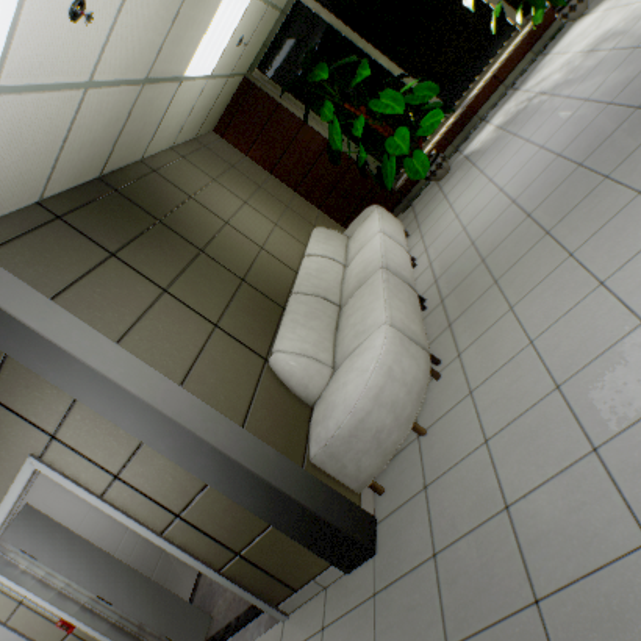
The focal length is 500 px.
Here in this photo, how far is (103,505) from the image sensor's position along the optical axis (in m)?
3.28

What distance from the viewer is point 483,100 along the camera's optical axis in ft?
25.3

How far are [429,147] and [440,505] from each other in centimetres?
626

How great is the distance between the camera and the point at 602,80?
16.1 ft

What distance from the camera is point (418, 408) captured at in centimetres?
361

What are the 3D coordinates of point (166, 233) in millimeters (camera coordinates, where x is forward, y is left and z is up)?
(4589, 1476, 822)

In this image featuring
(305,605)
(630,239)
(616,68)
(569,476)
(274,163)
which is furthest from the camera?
(274,163)

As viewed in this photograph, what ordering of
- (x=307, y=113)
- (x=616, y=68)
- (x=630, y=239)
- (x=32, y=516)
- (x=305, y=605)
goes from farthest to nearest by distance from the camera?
(x=307, y=113)
(x=616, y=68)
(x=32, y=516)
(x=305, y=605)
(x=630, y=239)

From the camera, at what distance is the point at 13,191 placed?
317cm

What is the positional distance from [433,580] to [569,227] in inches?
101

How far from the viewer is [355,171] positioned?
826cm

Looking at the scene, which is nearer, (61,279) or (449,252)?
(61,279)

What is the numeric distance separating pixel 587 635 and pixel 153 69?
4.64 meters

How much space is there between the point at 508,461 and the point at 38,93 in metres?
3.37

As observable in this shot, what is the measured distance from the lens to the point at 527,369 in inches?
125

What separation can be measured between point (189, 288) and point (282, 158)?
4.76 meters

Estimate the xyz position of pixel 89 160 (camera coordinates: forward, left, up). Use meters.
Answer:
(4.07, 1.99, 1.37)

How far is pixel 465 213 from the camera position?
582 centimetres

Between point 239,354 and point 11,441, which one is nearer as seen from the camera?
point 11,441

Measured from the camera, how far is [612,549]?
2.06 metres

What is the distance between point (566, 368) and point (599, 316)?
338 millimetres

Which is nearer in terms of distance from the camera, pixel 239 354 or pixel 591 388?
pixel 591 388

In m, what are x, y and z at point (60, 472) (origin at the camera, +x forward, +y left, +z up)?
(3.20, 1.78, -1.04)
